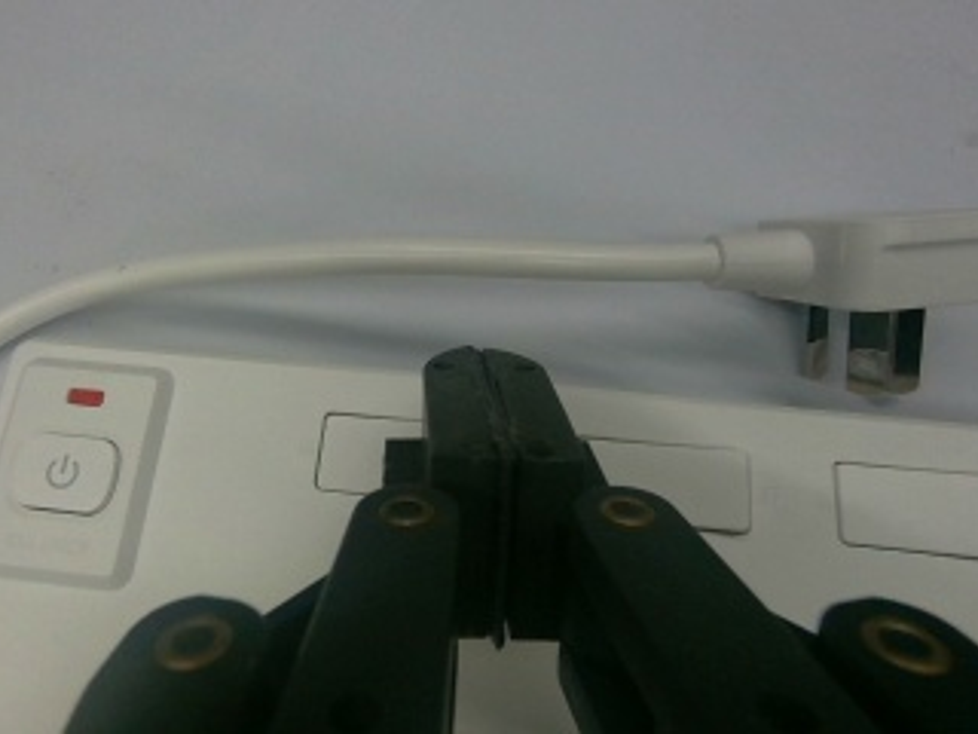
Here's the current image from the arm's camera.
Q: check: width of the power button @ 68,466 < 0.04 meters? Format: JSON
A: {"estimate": true}
